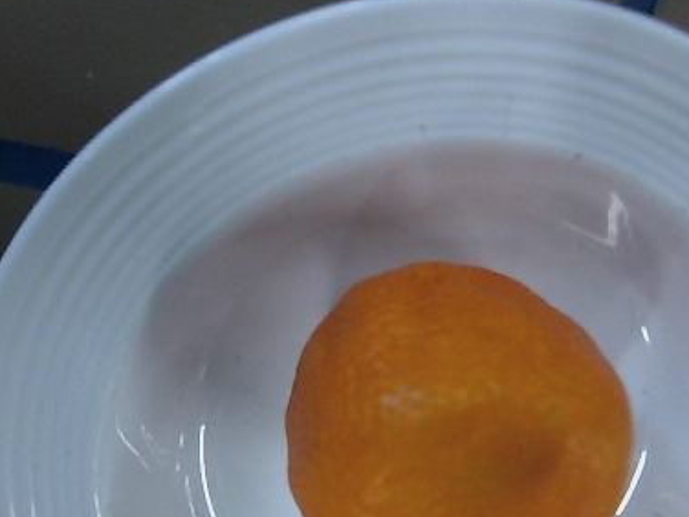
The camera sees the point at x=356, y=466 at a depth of 185 millimeters.
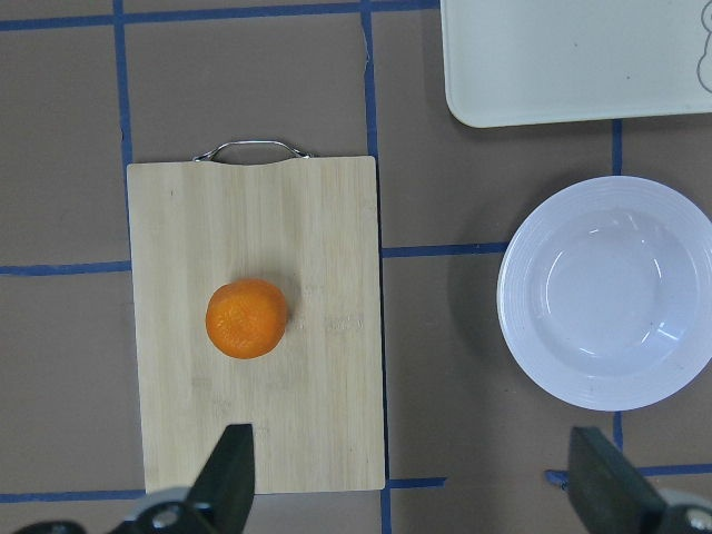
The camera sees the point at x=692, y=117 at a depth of 511 millimeters.
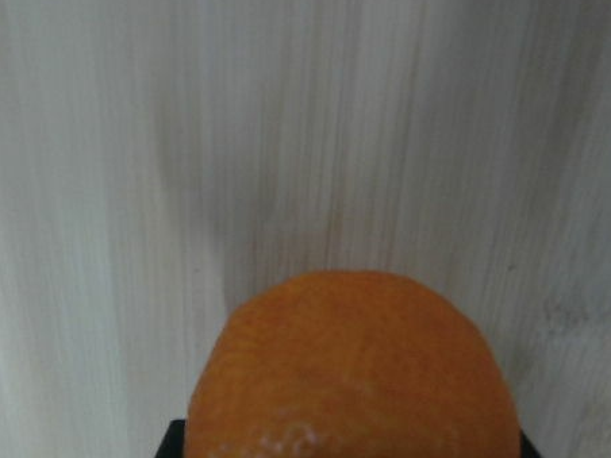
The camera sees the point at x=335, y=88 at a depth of 148 millimeters.
